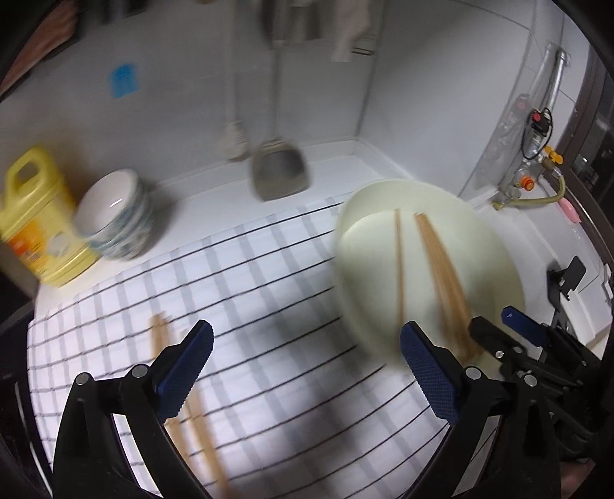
**Question:** how far the checked cloth @ (x=269, y=292) from the spot at (x=360, y=434)
Write numbers in words.
**Answer:** Twenty centimetres.

**Question:** What's the depth to the checked cloth @ (x=269, y=292)? Write numbers in words.
**Answer:** Twenty-eight centimetres.

**Question:** For this image, determine the depth of the spot at (x=392, y=270). Write numbers in words.
**Answer:** Twenty-nine centimetres.

**Question:** Relative to the camera, is the spot at (x=245, y=280) nearer than the spot at (x=186, y=352)? True or false?
**Answer:** False.

**Question:** How much distance separates the camera from the spot at (x=164, y=169)? Write numbers in words.
**Answer:** Thirty-one centimetres.

**Question:** Note to self: check how much farther the spot at (x=241, y=143) is from the camera than the spot at (x=355, y=428). Write numbers in words.
**Answer:** Fourteen centimetres.

**Question:** The spot at (x=360, y=434): more than 12 centimetres from the lens or not? True or false?
**Answer:** True.

